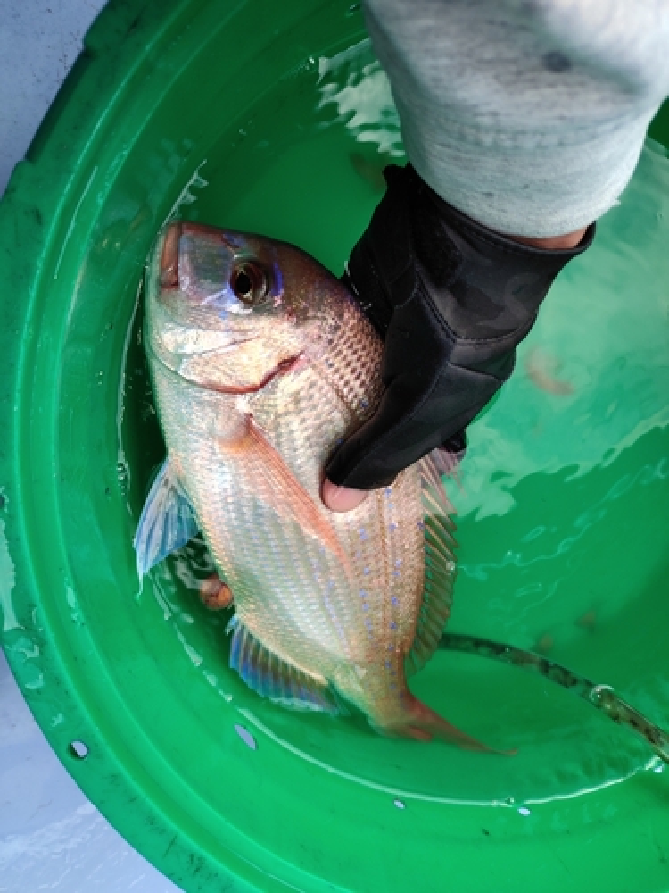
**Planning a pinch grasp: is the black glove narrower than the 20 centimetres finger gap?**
Yes

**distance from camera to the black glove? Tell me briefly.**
Looks like 52.8 centimetres.

